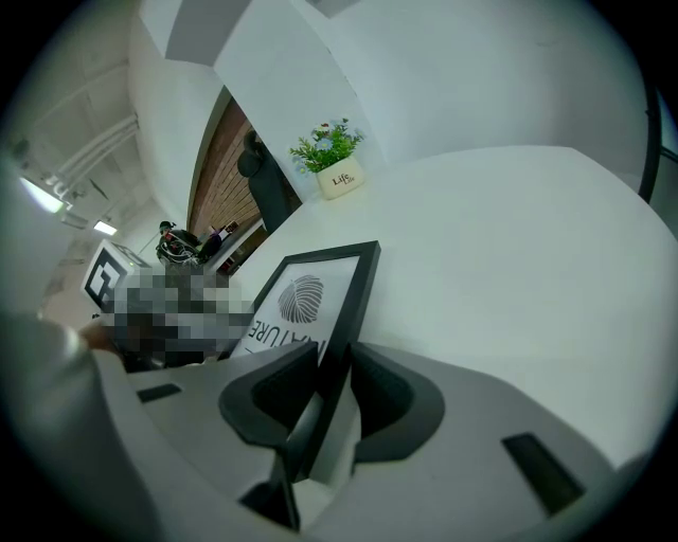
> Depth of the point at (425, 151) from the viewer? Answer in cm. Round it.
34 cm
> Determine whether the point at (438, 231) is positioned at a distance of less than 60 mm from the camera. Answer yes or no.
no
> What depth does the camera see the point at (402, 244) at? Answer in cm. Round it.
17 cm
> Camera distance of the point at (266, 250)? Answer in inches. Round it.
15 in
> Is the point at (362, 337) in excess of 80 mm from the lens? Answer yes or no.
yes
